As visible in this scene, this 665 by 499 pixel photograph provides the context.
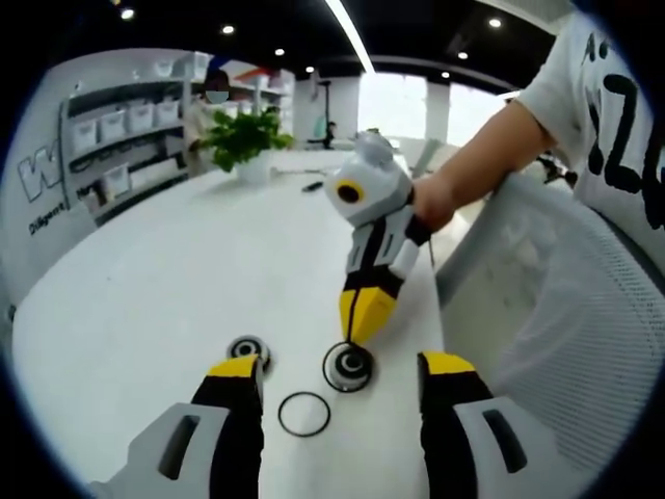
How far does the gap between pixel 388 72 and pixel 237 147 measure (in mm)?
4971

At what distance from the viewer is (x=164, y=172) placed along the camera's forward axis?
5.833ft

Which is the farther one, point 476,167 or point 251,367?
point 476,167

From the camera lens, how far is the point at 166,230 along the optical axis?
0.45m

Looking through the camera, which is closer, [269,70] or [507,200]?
[507,200]

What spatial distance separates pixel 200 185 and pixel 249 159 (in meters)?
0.35

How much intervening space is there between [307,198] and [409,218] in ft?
1.52

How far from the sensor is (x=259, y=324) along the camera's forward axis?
232 millimetres

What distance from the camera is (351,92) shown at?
13.191ft

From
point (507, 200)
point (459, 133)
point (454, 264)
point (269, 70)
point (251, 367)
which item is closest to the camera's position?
point (251, 367)

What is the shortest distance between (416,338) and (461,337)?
0.07m

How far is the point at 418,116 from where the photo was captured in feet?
12.87

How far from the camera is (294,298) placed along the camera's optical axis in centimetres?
27.1

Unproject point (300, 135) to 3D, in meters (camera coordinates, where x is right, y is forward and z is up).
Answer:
(-0.824, 4.371, 2.665)

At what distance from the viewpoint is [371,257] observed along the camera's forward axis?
0.21 meters

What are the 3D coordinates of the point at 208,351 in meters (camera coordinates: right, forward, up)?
(-0.139, 0.191, -0.104)

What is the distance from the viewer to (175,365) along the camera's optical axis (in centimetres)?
16.8
